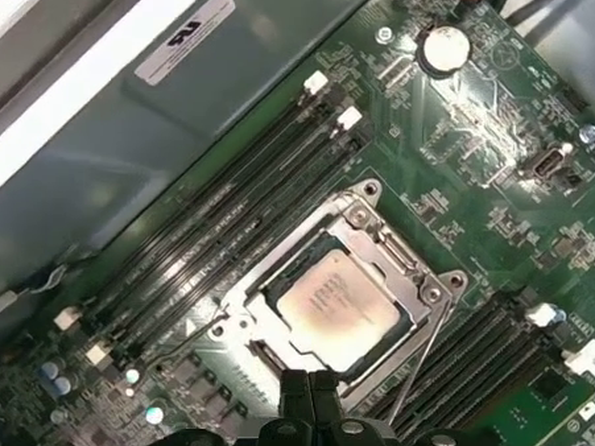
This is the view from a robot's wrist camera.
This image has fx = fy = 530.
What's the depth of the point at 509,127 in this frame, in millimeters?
235
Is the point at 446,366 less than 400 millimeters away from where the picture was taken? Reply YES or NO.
YES.
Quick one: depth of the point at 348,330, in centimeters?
23.1
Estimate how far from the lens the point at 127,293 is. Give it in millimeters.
236
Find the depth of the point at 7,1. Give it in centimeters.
25.7
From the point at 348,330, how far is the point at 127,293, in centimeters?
10.0
